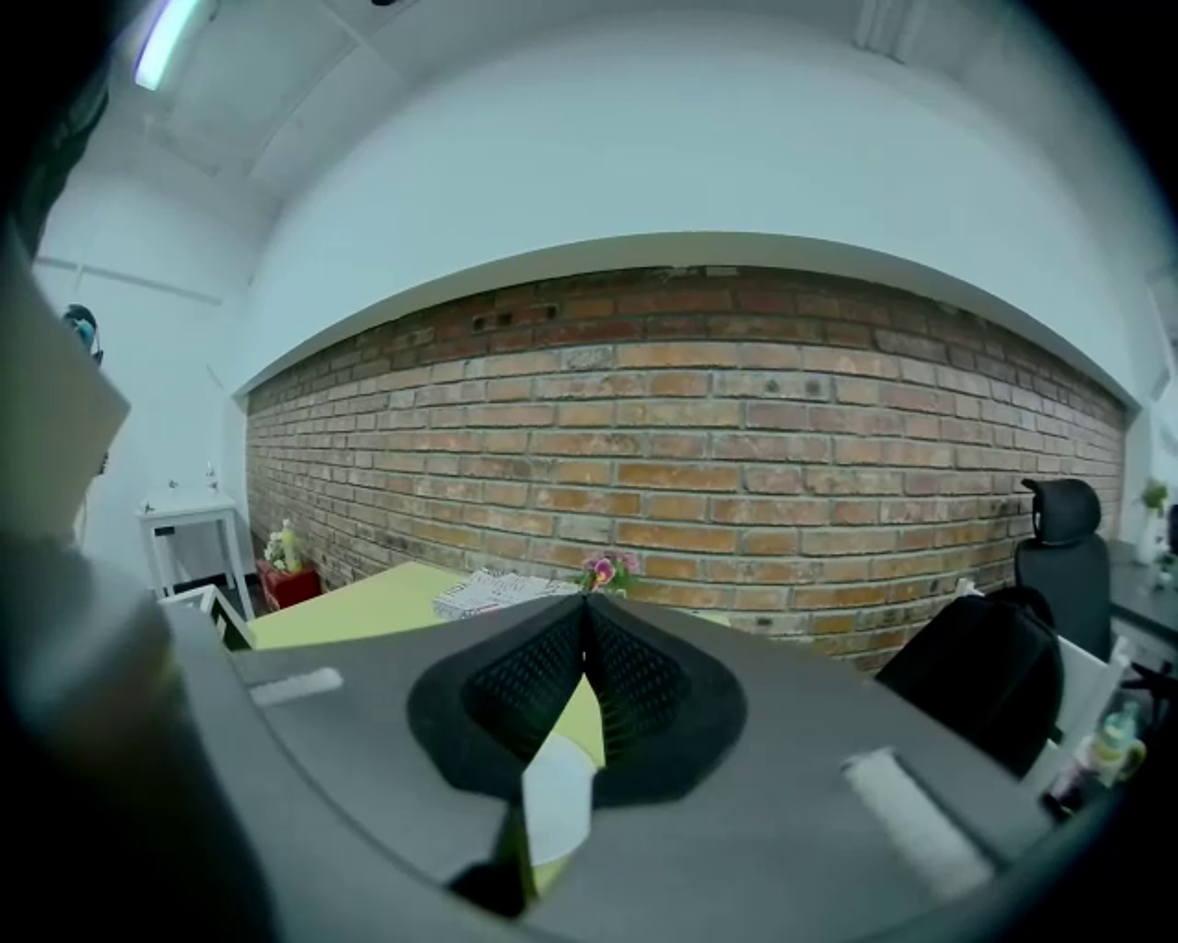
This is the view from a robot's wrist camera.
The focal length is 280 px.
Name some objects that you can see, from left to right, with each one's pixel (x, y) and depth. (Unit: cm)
1. white patterned box: [485, 590], 50.5 cm
2. pink flower bouquet: [608, 571], 42.6 cm

